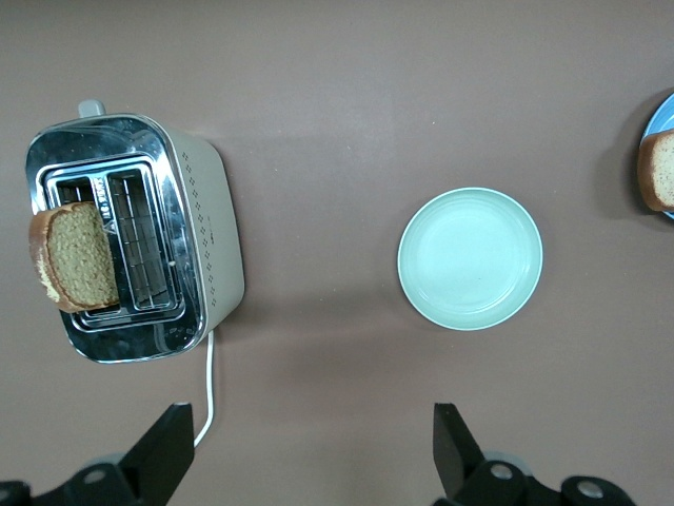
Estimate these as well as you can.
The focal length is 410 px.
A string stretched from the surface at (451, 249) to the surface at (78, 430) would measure 63.5 centimetres.
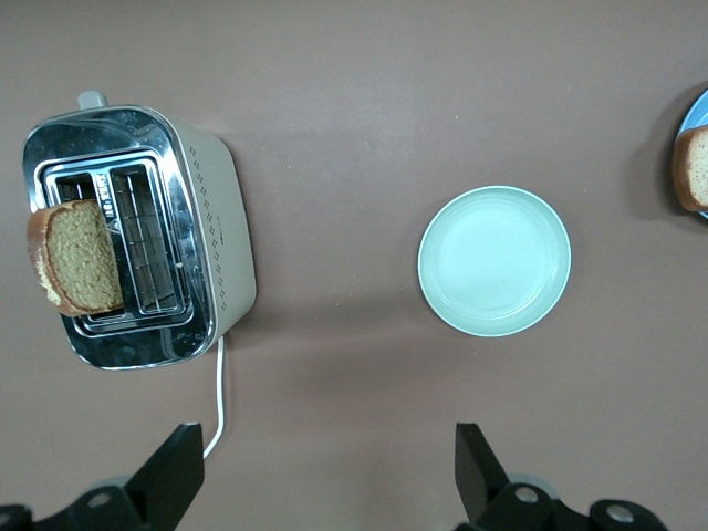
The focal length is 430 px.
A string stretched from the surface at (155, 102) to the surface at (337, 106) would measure 23.9 centimetres.
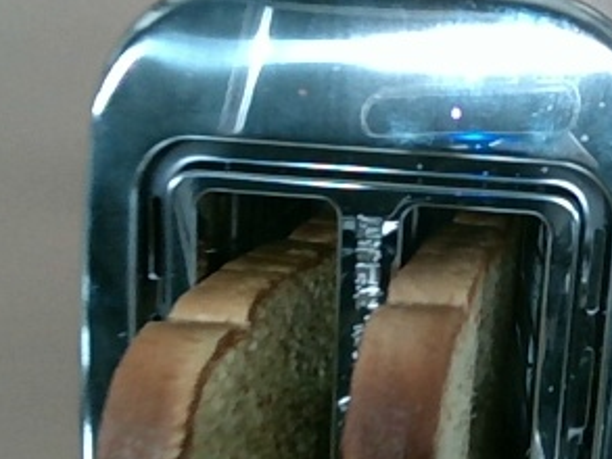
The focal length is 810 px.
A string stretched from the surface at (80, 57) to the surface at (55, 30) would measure 1.7 centimetres.
